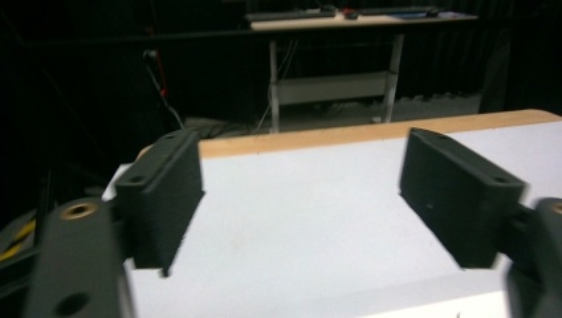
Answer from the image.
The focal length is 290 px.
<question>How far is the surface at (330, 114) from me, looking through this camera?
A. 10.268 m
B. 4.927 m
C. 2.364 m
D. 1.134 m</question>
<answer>C</answer>
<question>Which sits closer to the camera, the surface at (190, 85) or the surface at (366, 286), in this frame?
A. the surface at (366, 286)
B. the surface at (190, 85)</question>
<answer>A</answer>
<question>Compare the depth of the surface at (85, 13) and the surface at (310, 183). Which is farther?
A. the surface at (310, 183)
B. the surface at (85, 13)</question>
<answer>B</answer>
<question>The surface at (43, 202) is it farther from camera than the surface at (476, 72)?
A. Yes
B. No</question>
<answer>B</answer>
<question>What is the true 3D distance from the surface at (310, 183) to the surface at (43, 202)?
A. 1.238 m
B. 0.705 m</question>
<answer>A</answer>
